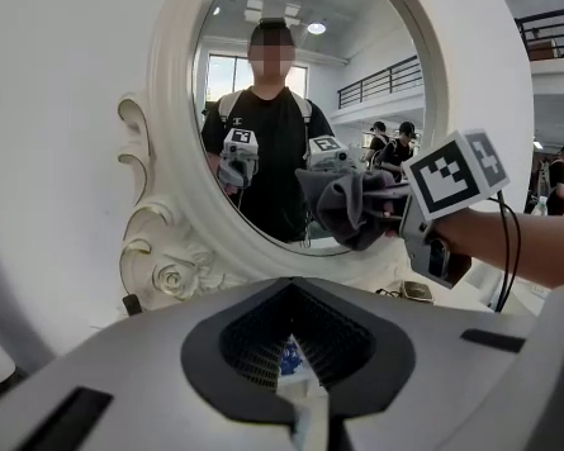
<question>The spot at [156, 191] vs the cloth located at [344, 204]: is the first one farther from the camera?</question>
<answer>nope</answer>
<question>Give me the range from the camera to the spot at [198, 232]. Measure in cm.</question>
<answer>about 23.0 centimeters</answer>
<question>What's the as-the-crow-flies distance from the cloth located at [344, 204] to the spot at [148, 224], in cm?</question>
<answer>about 26.2 centimeters</answer>
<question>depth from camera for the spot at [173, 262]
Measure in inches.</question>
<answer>about 9.3 inches</answer>
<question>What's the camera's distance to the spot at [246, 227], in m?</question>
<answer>about 0.263 meters</answer>
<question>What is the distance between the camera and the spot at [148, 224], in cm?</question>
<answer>about 21.8 centimeters</answer>
